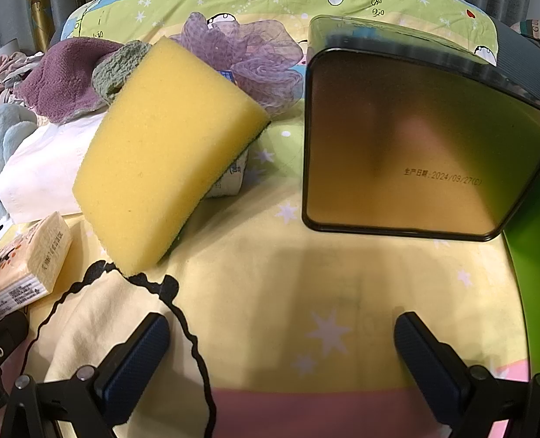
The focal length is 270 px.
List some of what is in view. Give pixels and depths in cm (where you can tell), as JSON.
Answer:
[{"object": "purple mesh puff", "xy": [249, 55]}, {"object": "yellow sponge", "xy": [170, 151], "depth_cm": 9.2}, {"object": "dark metal tin", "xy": [419, 143], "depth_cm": 8.9}]

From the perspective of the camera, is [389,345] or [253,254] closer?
[389,345]

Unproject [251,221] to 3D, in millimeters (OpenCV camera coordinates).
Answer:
(-10, 1, 141)

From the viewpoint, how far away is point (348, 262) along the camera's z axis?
12.2 centimetres

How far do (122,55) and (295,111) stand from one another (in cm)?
14.3

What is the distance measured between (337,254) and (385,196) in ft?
0.118

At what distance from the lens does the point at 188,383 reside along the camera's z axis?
87 mm

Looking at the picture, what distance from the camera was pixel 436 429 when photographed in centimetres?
6.4

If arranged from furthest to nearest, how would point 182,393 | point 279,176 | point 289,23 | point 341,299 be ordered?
point 289,23
point 279,176
point 341,299
point 182,393

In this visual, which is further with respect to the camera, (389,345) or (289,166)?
(289,166)

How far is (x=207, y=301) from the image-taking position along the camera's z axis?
0.365 feet

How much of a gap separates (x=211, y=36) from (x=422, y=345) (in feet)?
0.660

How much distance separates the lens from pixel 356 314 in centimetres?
10.4

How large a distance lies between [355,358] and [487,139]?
105 mm

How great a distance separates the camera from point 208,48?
14.9 cm

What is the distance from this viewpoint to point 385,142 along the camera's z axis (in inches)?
3.64

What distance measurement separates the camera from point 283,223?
0.139m

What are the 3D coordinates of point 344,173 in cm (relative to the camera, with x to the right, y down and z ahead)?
(3.1, -1.9, 10.8)
